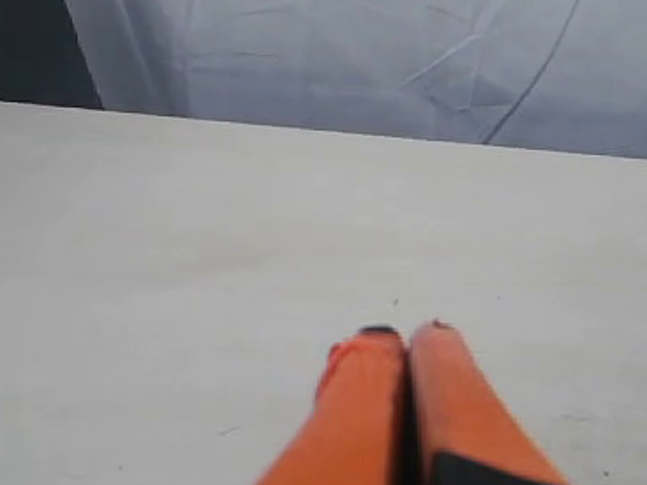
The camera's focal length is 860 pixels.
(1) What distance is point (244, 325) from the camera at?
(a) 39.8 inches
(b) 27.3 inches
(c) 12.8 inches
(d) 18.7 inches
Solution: d
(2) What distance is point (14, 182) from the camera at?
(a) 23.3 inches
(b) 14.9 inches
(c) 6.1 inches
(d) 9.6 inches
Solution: a
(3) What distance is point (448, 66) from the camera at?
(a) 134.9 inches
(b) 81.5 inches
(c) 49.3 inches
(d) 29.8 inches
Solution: d
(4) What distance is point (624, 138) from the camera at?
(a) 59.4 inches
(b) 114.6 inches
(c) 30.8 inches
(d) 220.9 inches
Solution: c
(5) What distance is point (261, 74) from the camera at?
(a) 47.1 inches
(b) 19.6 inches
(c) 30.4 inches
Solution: c
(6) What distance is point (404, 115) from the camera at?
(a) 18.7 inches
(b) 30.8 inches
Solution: b
